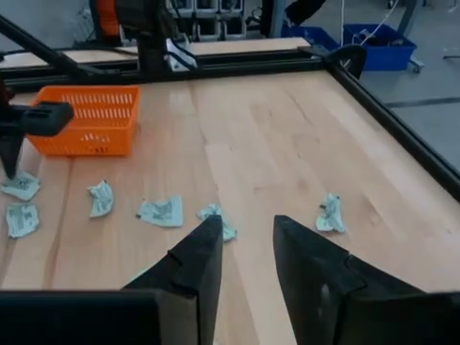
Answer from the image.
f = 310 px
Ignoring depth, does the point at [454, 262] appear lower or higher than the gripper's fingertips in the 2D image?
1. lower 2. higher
1
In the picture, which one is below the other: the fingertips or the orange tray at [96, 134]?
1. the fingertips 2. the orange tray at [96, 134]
1
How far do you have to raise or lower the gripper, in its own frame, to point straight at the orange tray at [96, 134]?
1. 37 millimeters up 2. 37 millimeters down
2
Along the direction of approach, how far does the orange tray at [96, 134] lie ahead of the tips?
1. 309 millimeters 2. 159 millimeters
1
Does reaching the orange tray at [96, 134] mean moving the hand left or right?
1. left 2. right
1
